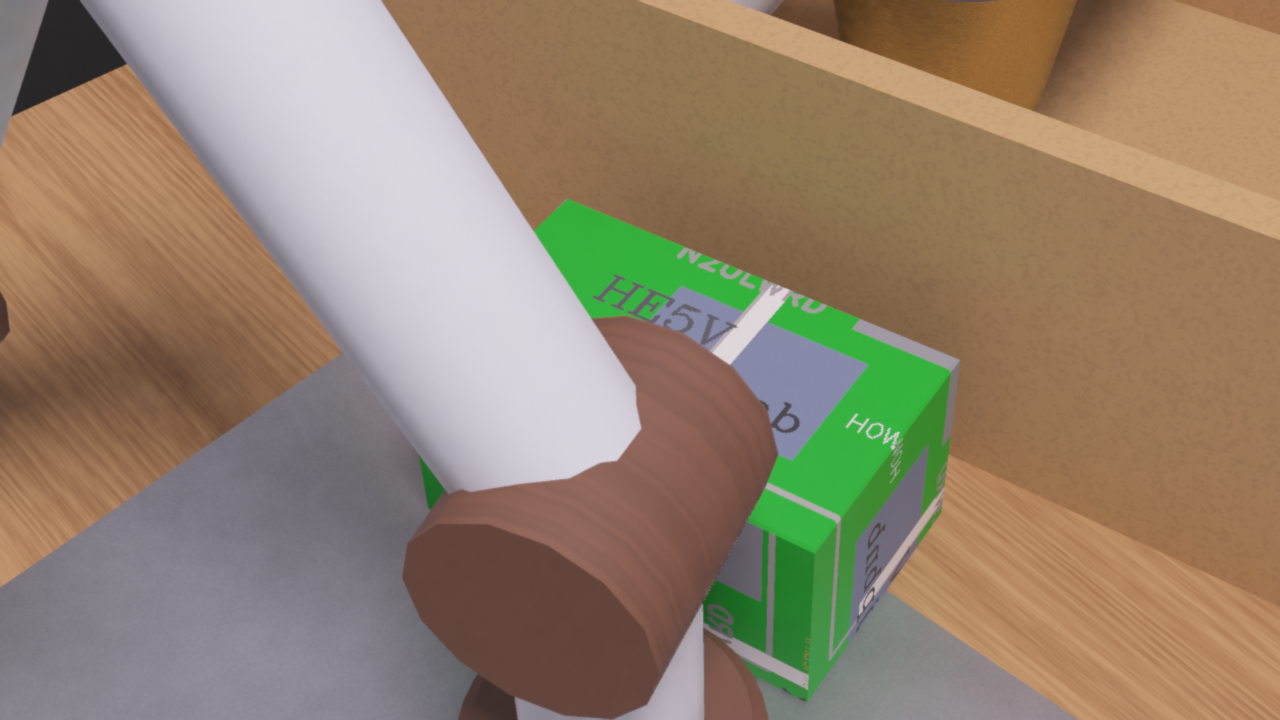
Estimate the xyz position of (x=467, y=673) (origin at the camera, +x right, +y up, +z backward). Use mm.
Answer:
(-46, -84, -500)

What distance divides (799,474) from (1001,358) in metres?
0.08

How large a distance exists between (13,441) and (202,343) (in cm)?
6.5

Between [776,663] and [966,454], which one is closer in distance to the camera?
[776,663]

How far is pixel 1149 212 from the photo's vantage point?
45.0 centimetres

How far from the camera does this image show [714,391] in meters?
0.39

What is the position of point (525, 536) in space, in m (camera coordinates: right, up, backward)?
(-0.022, -0.033, -0.352)

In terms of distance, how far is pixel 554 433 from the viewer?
1.177 feet

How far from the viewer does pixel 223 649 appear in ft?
1.67

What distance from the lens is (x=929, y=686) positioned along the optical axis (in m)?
0.49

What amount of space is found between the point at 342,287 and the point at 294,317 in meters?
0.27

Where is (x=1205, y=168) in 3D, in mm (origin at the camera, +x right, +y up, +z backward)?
(192, 65, -633)

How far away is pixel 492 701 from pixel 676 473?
0.357ft

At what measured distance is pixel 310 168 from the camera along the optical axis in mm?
328

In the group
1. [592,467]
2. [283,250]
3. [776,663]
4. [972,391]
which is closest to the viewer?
[283,250]

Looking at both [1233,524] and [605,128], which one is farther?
[605,128]

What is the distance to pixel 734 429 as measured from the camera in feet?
1.27

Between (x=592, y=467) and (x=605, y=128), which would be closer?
(x=592, y=467)

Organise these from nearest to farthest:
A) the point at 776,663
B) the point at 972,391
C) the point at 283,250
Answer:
the point at 283,250 < the point at 776,663 < the point at 972,391

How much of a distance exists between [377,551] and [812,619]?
13.5cm

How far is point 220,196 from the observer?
2.116ft

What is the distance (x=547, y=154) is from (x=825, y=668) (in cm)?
18.4

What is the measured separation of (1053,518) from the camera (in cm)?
53.1
